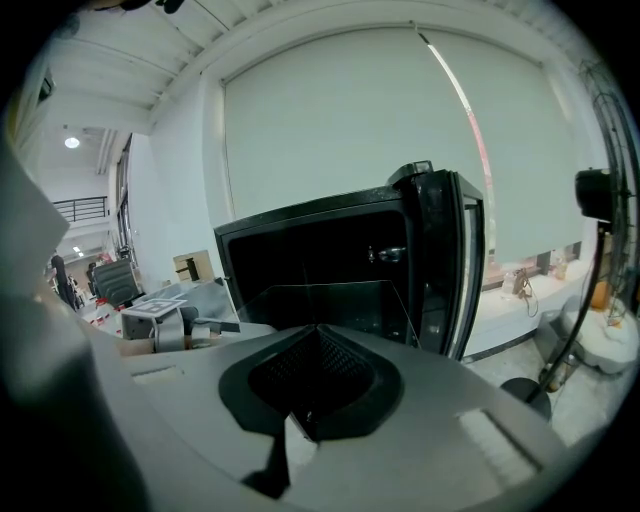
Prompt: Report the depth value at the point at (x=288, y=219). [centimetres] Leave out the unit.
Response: 21.7

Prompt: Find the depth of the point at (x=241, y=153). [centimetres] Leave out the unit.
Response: 87.2

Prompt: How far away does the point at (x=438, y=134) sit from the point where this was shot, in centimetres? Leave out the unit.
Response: 54.4

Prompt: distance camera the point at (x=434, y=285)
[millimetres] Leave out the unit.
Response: 142

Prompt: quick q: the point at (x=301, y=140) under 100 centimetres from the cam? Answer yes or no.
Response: yes

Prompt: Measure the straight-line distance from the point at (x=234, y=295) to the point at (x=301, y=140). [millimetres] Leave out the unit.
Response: 871

